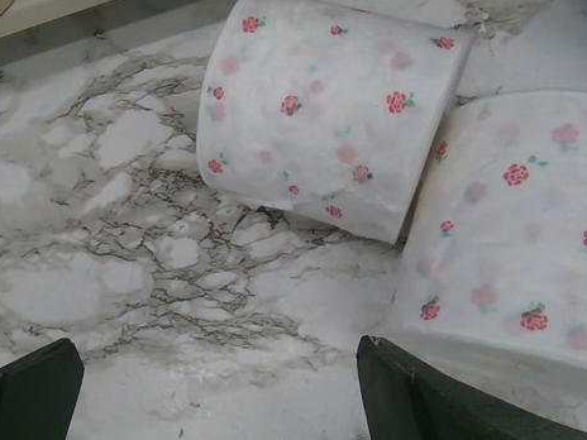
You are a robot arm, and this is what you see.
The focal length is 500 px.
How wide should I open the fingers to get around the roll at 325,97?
Roughly 11.2 cm.
